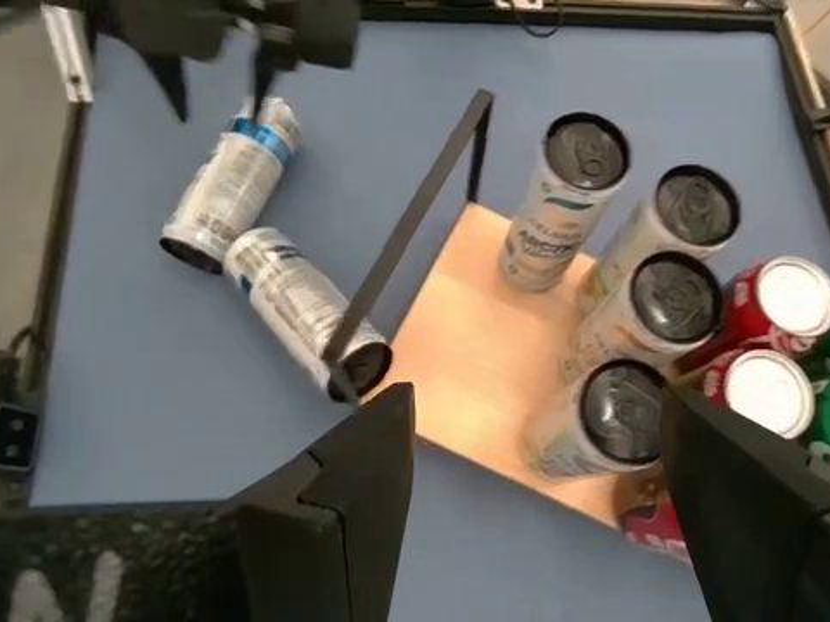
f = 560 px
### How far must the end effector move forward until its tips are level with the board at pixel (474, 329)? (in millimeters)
317 mm.

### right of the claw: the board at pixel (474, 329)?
No.

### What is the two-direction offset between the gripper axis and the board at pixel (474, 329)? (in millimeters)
24 mm to the left, 111 mm down.

